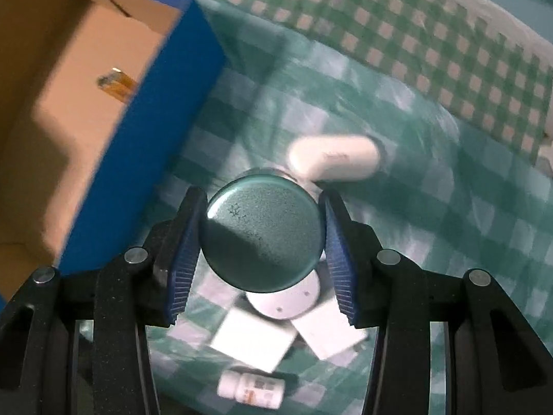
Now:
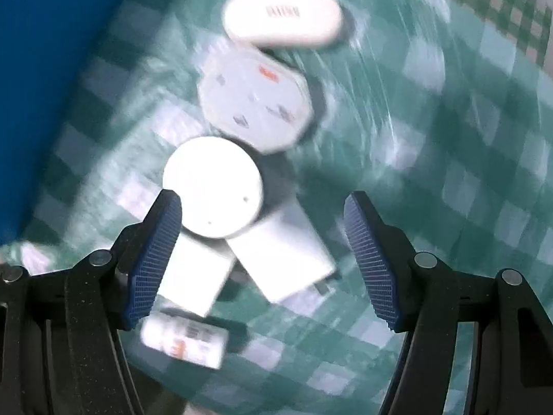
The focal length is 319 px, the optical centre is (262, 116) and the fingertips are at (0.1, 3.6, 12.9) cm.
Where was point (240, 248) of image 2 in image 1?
[300, 325]
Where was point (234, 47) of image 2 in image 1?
[297, 183]
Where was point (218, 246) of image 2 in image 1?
[283, 324]
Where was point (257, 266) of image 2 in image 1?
[313, 337]
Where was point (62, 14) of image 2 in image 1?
[150, 151]
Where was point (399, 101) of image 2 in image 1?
[417, 212]
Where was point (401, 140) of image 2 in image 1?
[416, 241]
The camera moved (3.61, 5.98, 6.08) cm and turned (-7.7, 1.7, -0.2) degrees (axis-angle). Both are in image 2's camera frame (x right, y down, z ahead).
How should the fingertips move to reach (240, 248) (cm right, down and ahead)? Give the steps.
In image 1: (300, 325)
Lens distortion: too large to triangulate
Depth by eye: about 17.2 cm
Right of the camera: about -1.2 cm
Down from the camera: about 7.6 cm
From the fingertips = (right, down, depth) - fingertips = (-1.2, 7.6, 17.2) - (0.1, 3.6, 12.9) = (-1.3, 4.0, 4.3) cm
Would the fingertips close on that exact spot? no
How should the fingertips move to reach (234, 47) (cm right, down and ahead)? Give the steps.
In image 1: (297, 183)
Lens distortion: small
With the camera's turn undone = (297, 183) rotated by (7.7, -1.7, 0.2) degrees = (287, 139)
Disparity in y = 139 - 47 = 92 px
Pixels from centre = 139 - 116 = 23 px
Depth = (focal length * move down - pixels from centre * move ahead) / disparity = (319 * 5.98 - 23 * 6.08) / 92 = (1907.62 - 139.84) / 92 = 1767.78 / 92 = 19.2 cm
Right of the camera = (x - centre x) * depth / focal length = (234 - 262) * 19.2 / 319 = -1.7 cm
Down from the camera = (y - centre y) * depth / focal length = (47 - 116) * 19.2 / 319 = -4.2 cm
From the fingertips = (right, down, depth) - fingertips = (-1.7, -4.2, 19.2) - (0.1, 3.6, 12.9) = (-1.8, -7.8, 6.3) cm
Would the fingertips close on that exact spot? no
